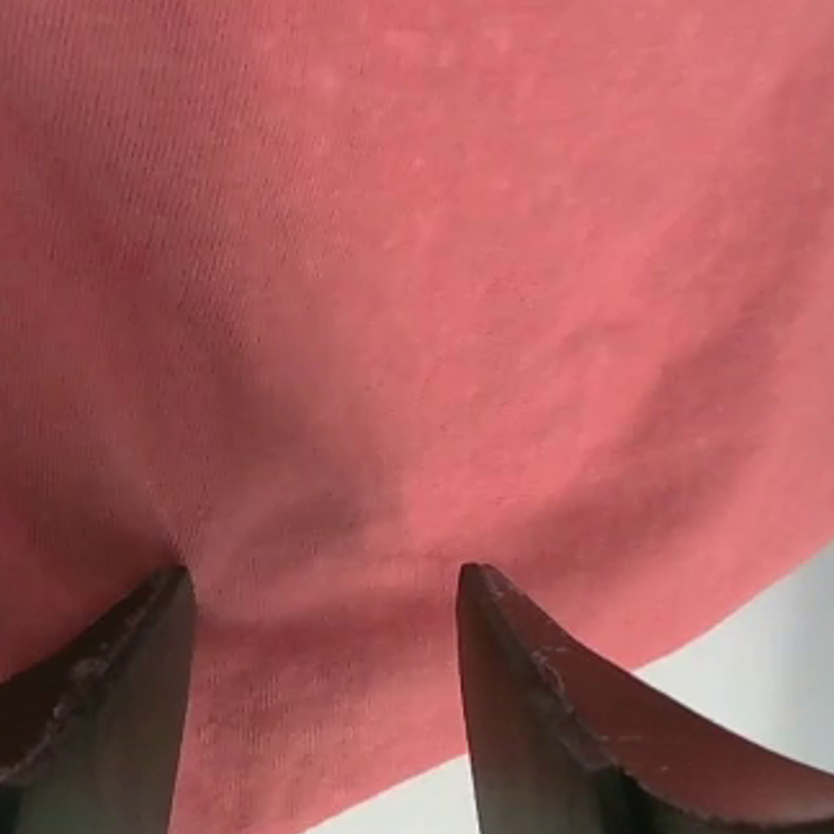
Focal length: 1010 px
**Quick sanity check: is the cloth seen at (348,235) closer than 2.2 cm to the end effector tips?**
no

